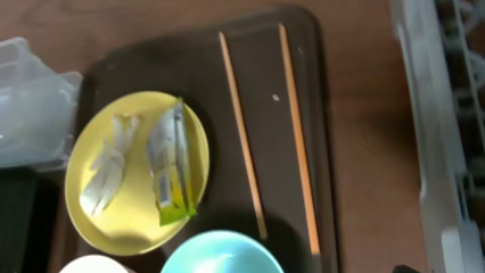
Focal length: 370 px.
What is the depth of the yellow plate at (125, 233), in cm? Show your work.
Actual size ≈ 17.9 cm
Opposite edges: (117, 100), (130, 253)
Apparent size = √((130 - 117)² + (253 - 100)²) = 154 px
Distance from the camera = focal length · actual size / apparent size = 370 · 17.9 / 154 = 43.0 cm
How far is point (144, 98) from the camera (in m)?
0.429
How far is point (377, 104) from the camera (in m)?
0.337
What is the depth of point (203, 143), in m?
0.379
